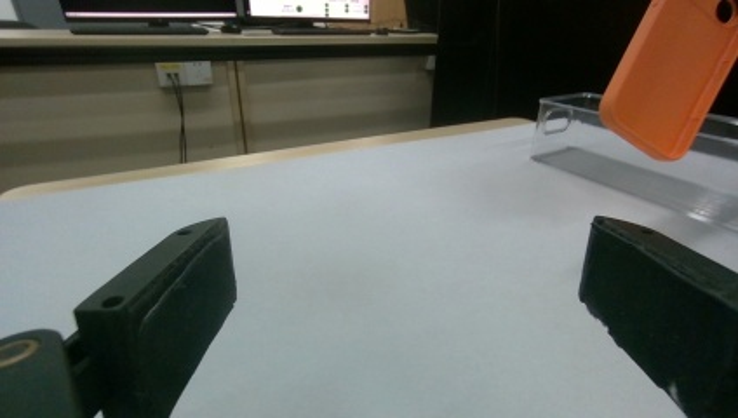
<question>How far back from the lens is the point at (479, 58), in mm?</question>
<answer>About 1458 mm from the camera.</answer>
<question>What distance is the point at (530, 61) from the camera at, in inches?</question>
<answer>Roughly 53.0 in.</answer>
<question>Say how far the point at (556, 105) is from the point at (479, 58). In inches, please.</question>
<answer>I'd say 45.5 in.</answer>
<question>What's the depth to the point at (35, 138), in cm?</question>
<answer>About 113.9 cm.</answer>
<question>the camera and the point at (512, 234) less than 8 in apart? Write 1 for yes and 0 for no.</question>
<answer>0</answer>
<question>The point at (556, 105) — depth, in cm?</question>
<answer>Maybe 42.4 cm.</answer>
